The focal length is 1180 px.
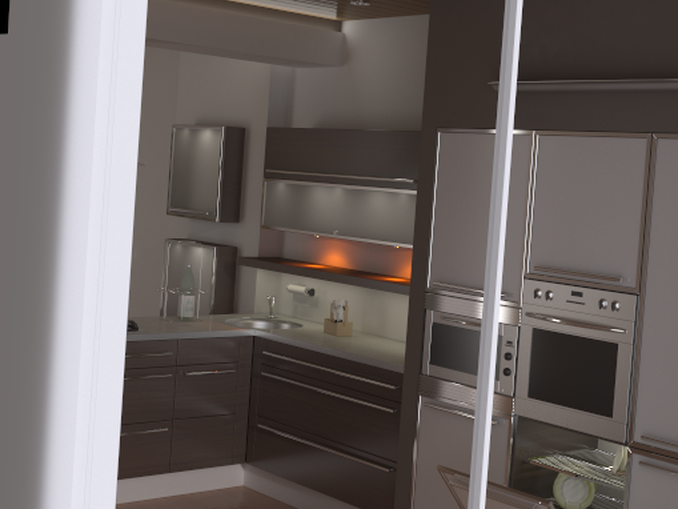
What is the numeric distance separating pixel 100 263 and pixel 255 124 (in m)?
5.19

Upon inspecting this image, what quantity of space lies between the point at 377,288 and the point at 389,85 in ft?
3.91

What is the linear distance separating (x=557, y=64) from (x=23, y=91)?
128 inches

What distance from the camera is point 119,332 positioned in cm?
226

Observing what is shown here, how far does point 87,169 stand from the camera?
2150 mm

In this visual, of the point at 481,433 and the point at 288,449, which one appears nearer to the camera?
the point at 481,433

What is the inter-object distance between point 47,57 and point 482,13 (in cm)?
344

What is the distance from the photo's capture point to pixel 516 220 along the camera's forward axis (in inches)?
200

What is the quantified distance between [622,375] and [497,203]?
1960 millimetres

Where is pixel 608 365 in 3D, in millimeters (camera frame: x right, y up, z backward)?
(1073, -444, -4695)

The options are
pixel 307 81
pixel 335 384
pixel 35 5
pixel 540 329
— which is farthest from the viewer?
pixel 307 81

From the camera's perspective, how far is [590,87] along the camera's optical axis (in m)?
4.69

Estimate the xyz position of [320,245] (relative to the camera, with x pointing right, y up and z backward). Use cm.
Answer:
(-11, 5, -706)

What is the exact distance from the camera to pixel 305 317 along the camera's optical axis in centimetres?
717

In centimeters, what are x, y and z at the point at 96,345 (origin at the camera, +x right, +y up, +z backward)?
(-45, -17, -222)

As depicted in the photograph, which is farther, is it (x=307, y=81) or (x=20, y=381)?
(x=307, y=81)

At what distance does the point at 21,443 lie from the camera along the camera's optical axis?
2123 millimetres

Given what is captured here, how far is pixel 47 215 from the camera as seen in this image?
2109 mm

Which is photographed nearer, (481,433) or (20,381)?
(20,381)

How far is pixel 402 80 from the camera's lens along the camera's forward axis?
6521mm

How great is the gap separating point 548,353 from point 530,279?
33cm

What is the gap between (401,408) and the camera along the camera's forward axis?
5625 mm

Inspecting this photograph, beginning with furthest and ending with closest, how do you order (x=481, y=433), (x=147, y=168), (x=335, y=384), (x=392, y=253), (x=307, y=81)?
(x=147, y=168)
(x=307, y=81)
(x=392, y=253)
(x=335, y=384)
(x=481, y=433)
